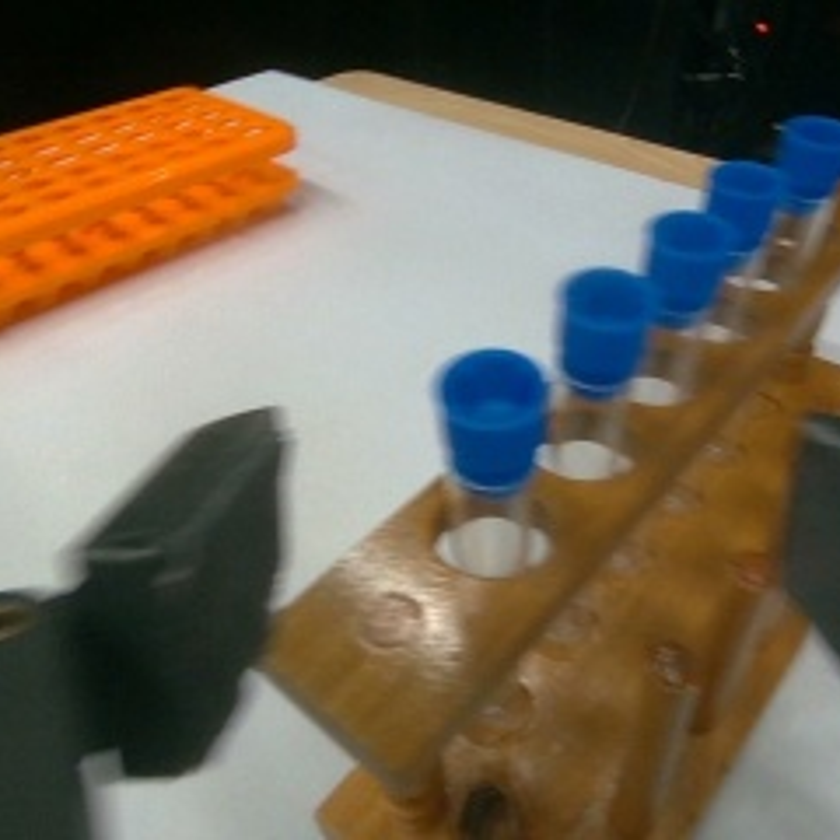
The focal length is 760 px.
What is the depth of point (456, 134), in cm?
53.1
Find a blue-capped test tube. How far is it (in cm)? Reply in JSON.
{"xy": [491, 383], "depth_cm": 11.4}
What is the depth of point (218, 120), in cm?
43.7
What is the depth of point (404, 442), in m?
0.29
